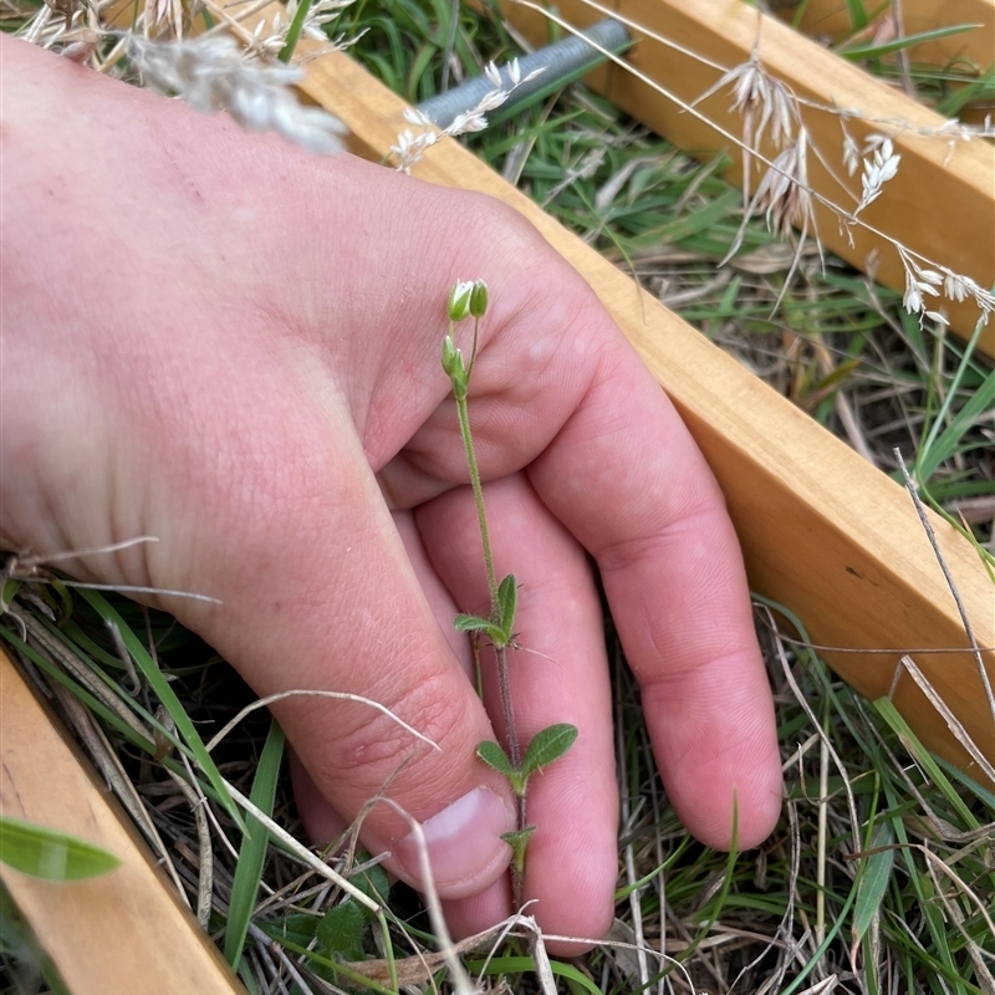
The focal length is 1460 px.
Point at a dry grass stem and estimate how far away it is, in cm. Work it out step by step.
Position in the image: (317, 693)
Edge pixels: (215, 733), (437, 743)
Apparent span = √((437 - 215)² + (743 - 733)²) = 222 px
Actual span ≈ 3.1 cm
Depth = focal length × actual span / apparent span = 1460 × 3.1 / 222 = 20.4 cm
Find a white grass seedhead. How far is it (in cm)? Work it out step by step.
Position in the image: (235, 87)
Edge pixels: (128, 40), (340, 134)
Apparent span = √((340 - 128)² + (134 - 40)²) = 232 px
Actual span ≈ 2.5 cm
Depth = focal length × actual span / apparent span = 1460 × 2.5 / 232 = 15.7 cm
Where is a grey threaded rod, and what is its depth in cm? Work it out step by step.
Position in the image: (550, 80)
Edge pixels: (428, 117), (627, 32)
Apparent span = √((627 - 428)² + (117 - 32)²) = 216 px
Actual span ≈ 4.5 cm
Depth = focal length × actual span / apparent span = 1460 × 4.5 / 216 = 30.4 cm
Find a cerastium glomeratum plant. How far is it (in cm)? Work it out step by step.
Position in the image: (498, 603)
Edge pixels: (458, 285), (518, 902)
Apparent span = √((518 - 458)² + (902 - 285)²) = 620 px
Actual span ≈ 9.6 cm
Depth = focal length × actual span / apparent span = 1460 × 9.6 / 620 = 22.6 cm
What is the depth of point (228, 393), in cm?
20.0
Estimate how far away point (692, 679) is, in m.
0.260
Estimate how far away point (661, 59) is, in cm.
30.8
